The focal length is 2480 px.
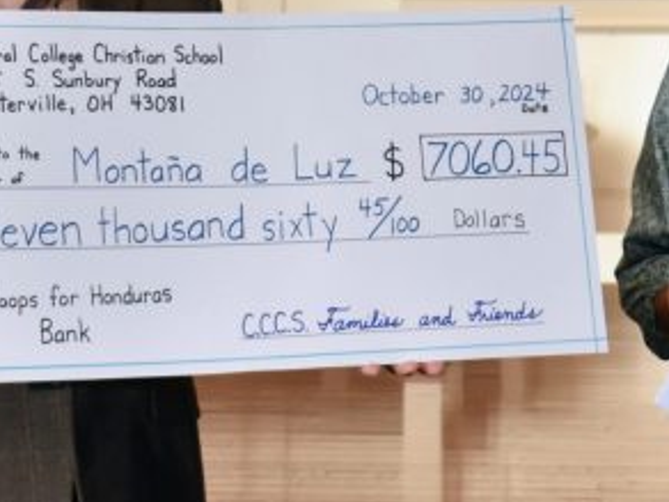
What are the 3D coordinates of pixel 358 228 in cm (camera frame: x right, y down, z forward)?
(2, -2, 215)

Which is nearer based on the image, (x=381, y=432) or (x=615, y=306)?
(x=381, y=432)

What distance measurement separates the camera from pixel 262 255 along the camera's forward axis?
211 centimetres

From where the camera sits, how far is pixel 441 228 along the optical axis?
2.16 metres

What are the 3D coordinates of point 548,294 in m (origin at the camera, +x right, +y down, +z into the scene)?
(0.19, 0.04, 2.19)

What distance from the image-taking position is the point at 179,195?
6.86 ft

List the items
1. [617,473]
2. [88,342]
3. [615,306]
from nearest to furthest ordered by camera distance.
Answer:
[88,342]
[617,473]
[615,306]

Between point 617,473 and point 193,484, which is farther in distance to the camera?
point 617,473

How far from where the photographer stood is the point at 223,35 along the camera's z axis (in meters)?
2.09

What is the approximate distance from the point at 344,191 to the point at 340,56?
0.12 meters

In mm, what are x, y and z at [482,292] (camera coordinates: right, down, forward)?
(129, 36, 2161)

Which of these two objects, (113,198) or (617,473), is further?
(617,473)

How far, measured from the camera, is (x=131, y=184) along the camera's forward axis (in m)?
2.08

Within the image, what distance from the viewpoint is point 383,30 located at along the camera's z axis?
7.03 feet

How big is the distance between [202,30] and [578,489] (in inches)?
83.5

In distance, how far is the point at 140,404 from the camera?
2087 mm

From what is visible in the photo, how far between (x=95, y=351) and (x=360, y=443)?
2.49 metres

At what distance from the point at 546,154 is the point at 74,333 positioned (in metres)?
0.46

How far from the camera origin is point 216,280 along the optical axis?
2093mm

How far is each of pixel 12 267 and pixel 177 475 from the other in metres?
0.23

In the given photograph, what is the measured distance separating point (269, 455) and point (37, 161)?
2.41 m

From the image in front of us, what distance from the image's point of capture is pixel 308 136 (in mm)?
2131

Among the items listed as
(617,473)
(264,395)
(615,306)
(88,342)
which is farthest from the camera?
(615,306)
